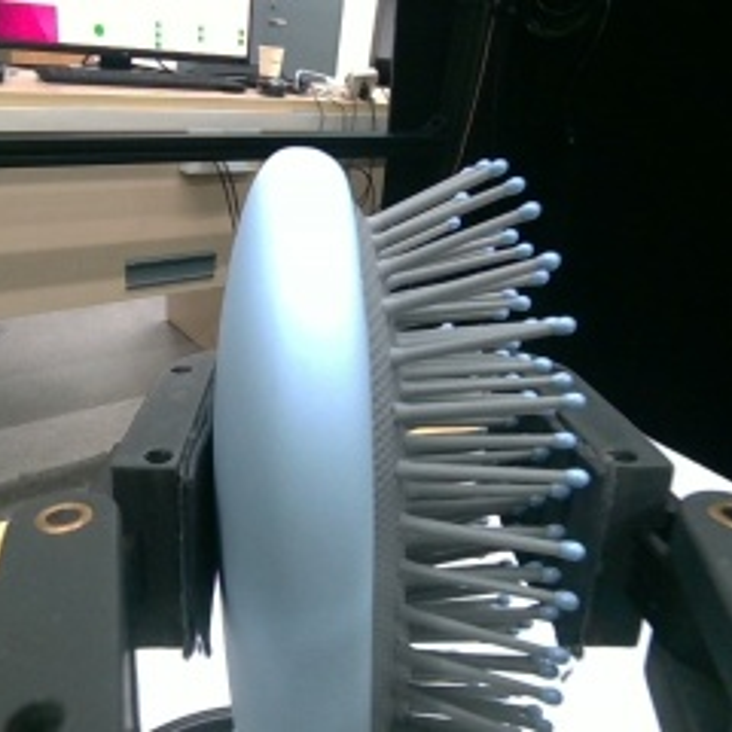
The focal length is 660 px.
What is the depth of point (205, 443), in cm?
8.7
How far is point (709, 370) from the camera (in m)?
1.149
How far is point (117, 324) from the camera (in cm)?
205.6
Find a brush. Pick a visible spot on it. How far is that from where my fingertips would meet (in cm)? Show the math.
Where the fingertips would meet: at (350, 409), depth ≈ 11.4 cm
Brush: at (370, 562), depth ≈ 7.1 cm
Ahead = object depth - fingertip depth = 7.1 - 11.4 = -4.3 cm
Right of the fingertips ≈ -0.1 cm
Down from the fingertips ≈ 1.4 cm
Distance = √(ahead² + right² + down²) = √((-4.3)² + (-0.1)² + 1.4²) = 4.5 cm
